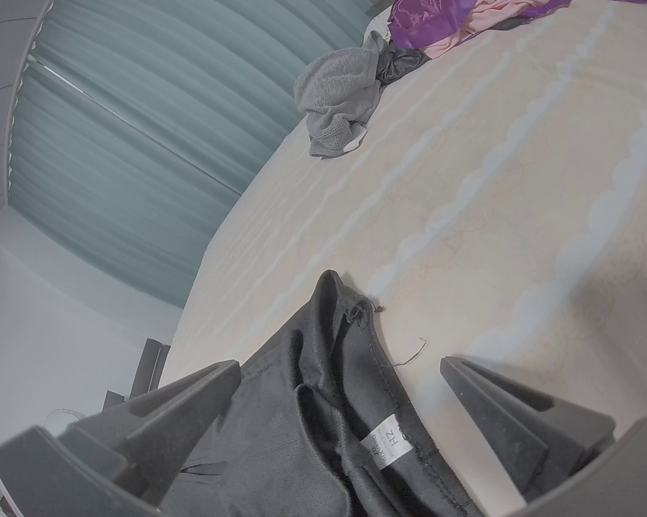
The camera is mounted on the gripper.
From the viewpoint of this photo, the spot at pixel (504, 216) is 9 cm away.
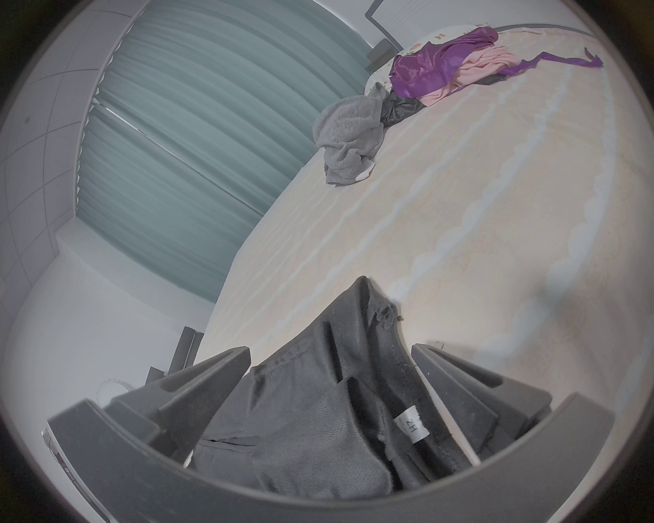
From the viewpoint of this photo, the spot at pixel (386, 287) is 14 cm away.
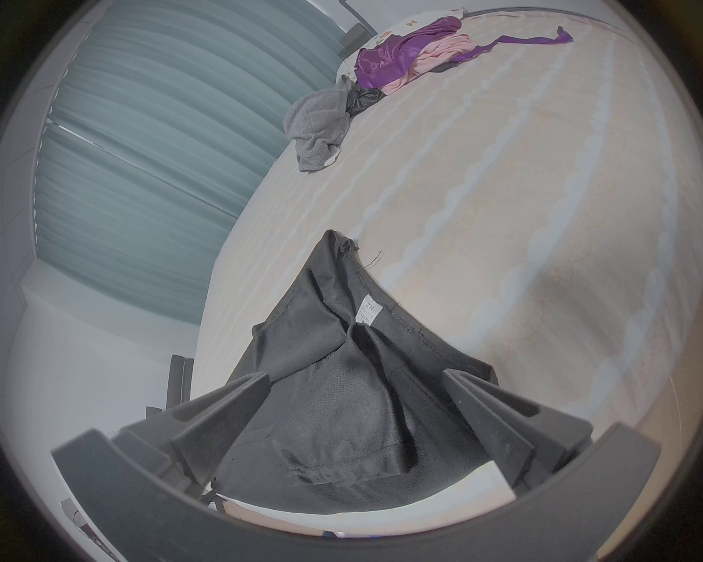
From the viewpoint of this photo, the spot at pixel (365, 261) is 18 cm away.
